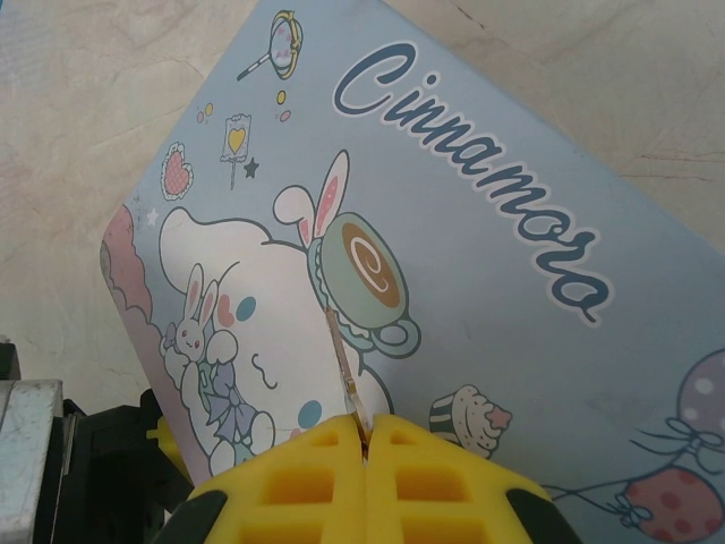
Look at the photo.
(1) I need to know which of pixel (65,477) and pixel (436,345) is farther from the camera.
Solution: pixel (65,477)
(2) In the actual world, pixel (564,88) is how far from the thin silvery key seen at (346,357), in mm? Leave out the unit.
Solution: 130
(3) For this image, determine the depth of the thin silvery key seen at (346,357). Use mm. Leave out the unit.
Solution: 102
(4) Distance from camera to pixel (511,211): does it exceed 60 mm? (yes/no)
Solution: Yes.
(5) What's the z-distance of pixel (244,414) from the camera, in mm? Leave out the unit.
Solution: 118
